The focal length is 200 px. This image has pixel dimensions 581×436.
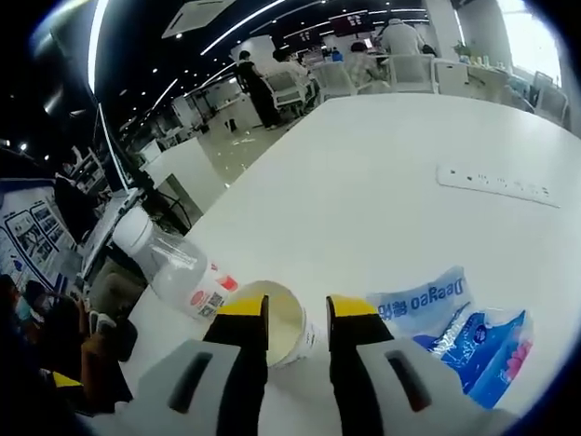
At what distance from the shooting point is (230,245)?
1.054 feet

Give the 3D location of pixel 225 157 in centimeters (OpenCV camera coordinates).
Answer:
(-112.6, -103.3, 316.9)

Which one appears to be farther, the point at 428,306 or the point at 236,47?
the point at 236,47

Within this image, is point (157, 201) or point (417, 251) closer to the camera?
point (417, 251)

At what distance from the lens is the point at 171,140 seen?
13.854 feet

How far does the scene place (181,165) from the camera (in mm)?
1551

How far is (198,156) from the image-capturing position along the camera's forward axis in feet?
5.508

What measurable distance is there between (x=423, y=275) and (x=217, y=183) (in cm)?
196.0

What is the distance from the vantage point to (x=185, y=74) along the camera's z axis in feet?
11.931

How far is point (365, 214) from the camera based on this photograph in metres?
0.260

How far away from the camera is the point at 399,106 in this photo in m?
0.489

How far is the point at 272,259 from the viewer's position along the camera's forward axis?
0.877 ft

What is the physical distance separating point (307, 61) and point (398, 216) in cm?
348.1

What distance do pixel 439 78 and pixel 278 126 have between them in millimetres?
2737

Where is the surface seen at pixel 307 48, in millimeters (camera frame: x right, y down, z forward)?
(262, -2827, 2380)

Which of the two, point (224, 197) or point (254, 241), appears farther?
point (224, 197)

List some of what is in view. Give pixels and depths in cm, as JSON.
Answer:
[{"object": "cup", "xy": [279, 333], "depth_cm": 11.8}, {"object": "bottle", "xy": [172, 267], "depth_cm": 12.1}]

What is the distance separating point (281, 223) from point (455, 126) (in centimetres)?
48.5
